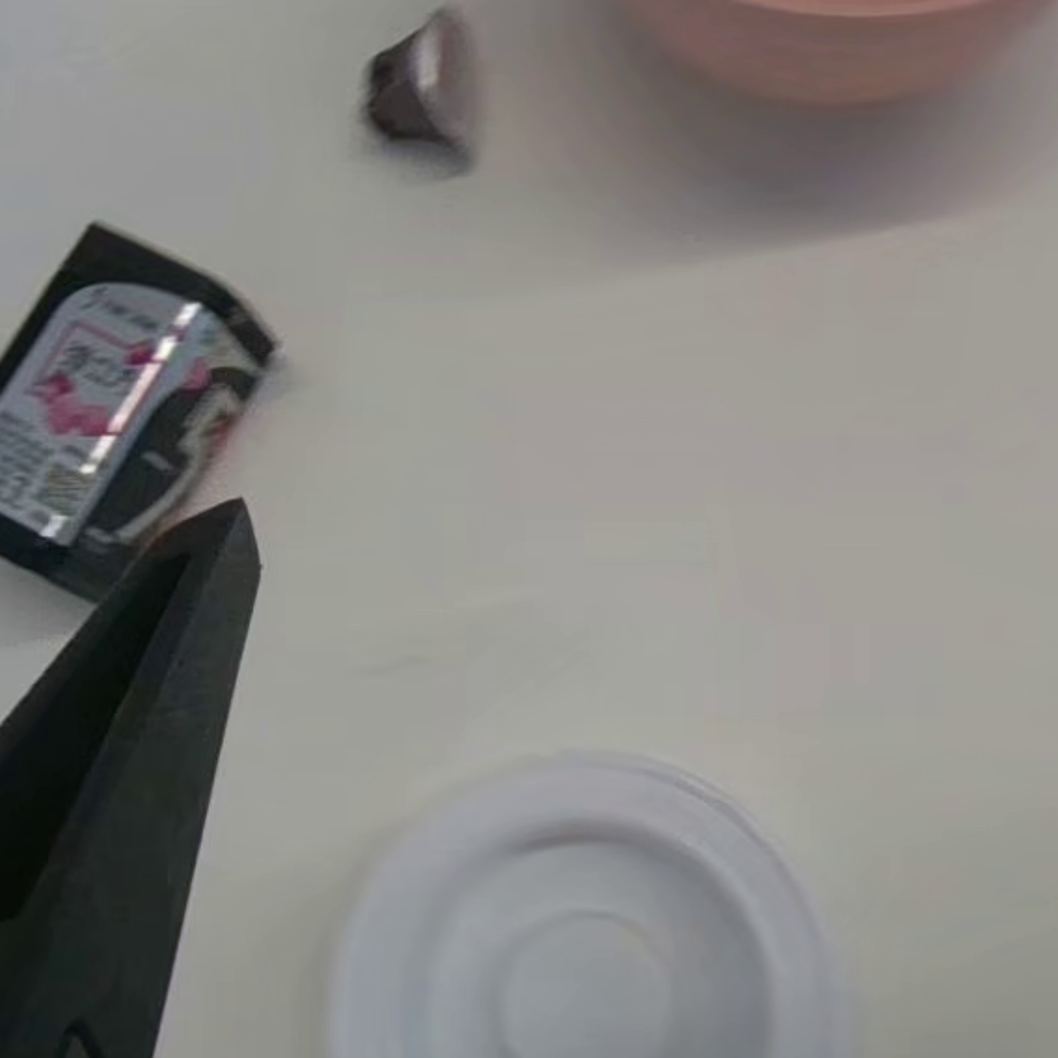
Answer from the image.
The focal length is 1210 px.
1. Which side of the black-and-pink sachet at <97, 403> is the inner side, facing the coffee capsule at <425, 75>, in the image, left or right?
right
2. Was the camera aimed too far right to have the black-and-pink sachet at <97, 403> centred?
yes
